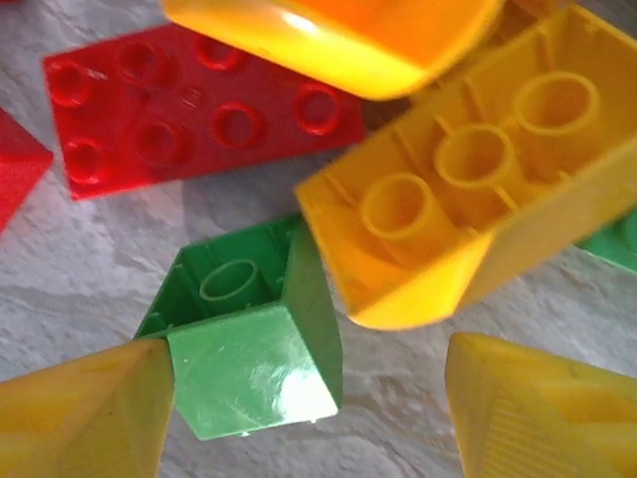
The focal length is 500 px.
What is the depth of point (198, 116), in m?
0.099
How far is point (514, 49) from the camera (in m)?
0.088
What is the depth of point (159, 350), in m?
0.087
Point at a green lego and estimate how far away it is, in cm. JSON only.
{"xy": [243, 312], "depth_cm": 8.6}
